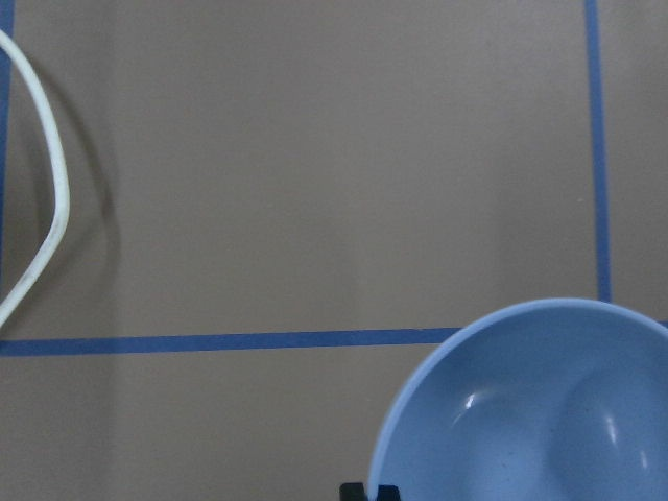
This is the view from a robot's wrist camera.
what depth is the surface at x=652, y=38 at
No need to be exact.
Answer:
From where the picture was taken, the surface at x=652, y=38 is about 16in away.
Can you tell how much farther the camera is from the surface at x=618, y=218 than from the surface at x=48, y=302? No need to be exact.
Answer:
Along the optical axis, the surface at x=618, y=218 is offset behind the surface at x=48, y=302 by 2in.
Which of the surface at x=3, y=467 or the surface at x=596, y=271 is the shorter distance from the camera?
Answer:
In the depth comparison of the surface at x=3, y=467 and the surface at x=596, y=271, the closer one is the surface at x=3, y=467.
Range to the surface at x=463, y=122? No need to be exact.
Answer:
The range from the camera to the surface at x=463, y=122 is 15in.
